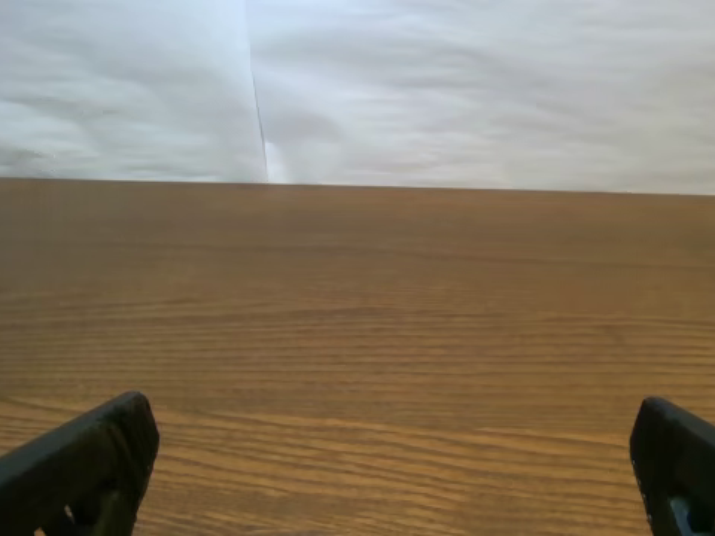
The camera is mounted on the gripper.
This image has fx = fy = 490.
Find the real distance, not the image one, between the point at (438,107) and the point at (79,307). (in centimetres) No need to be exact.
43cm.
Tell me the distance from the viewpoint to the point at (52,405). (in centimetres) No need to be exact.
35cm.
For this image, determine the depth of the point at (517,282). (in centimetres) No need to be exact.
44cm.
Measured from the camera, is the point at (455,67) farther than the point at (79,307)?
Yes.
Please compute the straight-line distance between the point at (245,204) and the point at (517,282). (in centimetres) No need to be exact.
35cm.
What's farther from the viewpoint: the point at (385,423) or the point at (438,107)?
The point at (438,107).
